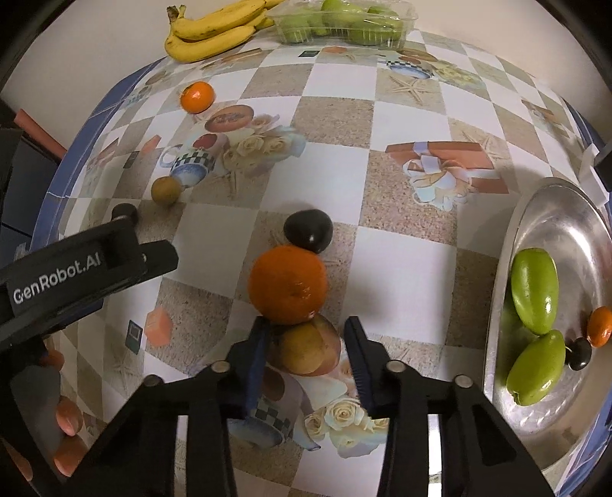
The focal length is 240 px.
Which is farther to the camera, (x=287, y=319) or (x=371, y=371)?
(x=287, y=319)

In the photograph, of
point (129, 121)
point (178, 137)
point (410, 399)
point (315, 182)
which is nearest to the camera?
point (410, 399)

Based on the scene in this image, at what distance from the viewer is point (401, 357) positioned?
0.119 meters

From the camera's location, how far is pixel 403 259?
0.433 feet

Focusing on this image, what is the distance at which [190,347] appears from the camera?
0.458 ft

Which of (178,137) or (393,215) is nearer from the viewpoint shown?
(393,215)

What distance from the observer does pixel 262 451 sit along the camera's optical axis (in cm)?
11.6

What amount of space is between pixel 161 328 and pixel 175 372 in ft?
0.111

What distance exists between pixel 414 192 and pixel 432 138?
59 mm

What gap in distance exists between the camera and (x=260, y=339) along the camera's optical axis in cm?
9.7

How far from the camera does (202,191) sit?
0.552 ft

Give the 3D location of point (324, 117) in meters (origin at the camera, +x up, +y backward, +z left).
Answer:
(0.120, -0.166, -0.016)

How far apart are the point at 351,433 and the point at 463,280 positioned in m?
0.117

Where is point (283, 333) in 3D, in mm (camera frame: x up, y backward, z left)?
(-36, -114, 11)

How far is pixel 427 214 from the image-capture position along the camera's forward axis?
135 mm

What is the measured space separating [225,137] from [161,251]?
123 millimetres

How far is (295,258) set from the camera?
0.110 m

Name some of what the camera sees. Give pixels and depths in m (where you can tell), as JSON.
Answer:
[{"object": "yellow-brown fruit", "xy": [306, 350], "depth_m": 0.109}, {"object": "dark plum", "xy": [308, 231], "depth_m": 0.124}, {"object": "mandarin", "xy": [287, 288], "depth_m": 0.107}, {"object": "metal plate", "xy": [555, 214]}]
